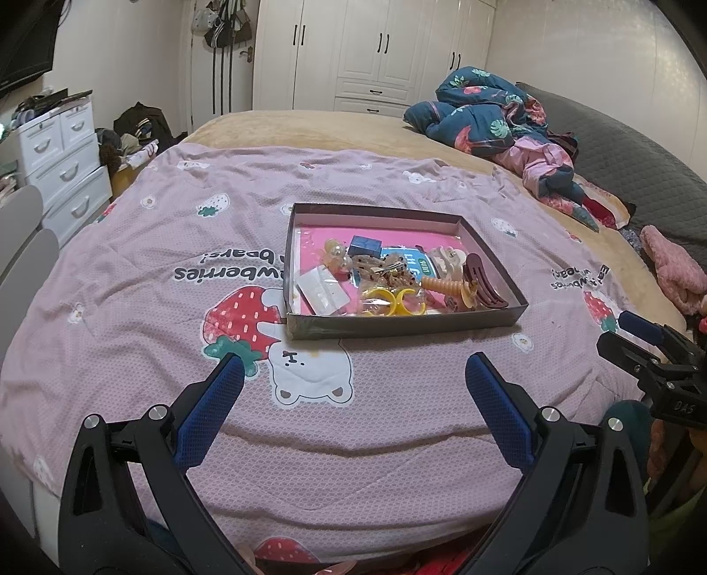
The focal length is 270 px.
1. What's the depth to pixel (276, 188)?
Around 491 millimeters.
2. hey which is further back, pixel (185, 153) or pixel (161, 197)
I think pixel (185, 153).
3. Pixel (541, 213) is how far from pixel (386, 346)?
Estimated: 677 millimeters.
4. At what distance from the camera does pixel (481, 120) appear?
1026 millimeters, roughly.
5. Checking: how far is pixel (305, 93) from my camera right now?
2122 millimeters.
6. Work out which of pixel (386, 346) and pixel (541, 213) is closer to the camera.
Pixel (386, 346), it seems.
7. What distance separates pixel (276, 188) from pixel (305, 93)?
About 2314 millimeters.
